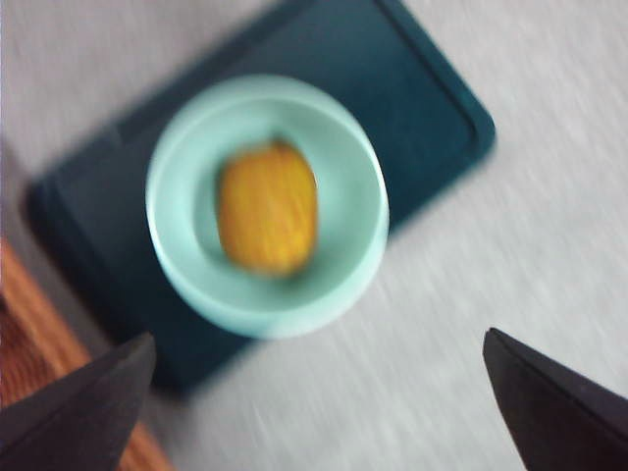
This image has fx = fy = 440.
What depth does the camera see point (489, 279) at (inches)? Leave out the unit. 11.5
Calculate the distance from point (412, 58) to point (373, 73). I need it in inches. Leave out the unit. 1.1
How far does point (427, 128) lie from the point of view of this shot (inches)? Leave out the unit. 11.6
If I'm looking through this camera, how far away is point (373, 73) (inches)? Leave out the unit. 11.7
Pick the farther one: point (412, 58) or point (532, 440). point (412, 58)
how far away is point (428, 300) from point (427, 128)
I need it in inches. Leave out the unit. 4.5
